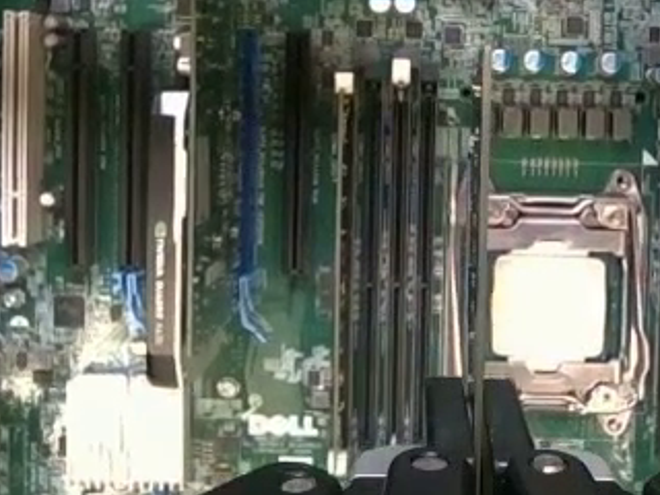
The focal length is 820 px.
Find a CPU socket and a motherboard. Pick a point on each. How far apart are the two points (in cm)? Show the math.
CPU socket: pixel (568, 258), depth ≈ 30.4 cm
Motherboard: pixel (275, 174), depth ≈ 30.8 cm
Offset across the image ≈ 11.5 cm
Depth offset = 30.8 - 30.4 = 0.4 cm
Distance = √(offset across the image² + depth offset²) = √(11.5² + 0.4²) = 11.5 cm
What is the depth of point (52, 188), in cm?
30.6
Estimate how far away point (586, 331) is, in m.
0.305
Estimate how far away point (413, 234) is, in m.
0.307
